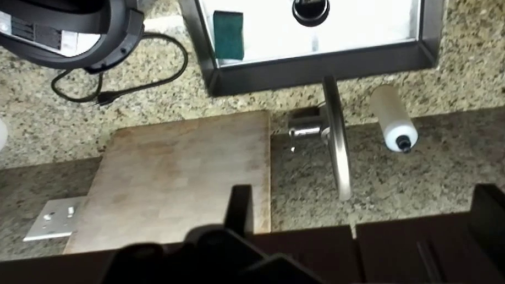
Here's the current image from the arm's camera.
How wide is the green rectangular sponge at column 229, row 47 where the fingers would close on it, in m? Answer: 0.07m
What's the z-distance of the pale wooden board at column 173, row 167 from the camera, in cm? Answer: 86cm
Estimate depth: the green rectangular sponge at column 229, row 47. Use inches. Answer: 40in
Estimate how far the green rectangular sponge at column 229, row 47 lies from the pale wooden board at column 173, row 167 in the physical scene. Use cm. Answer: 35cm
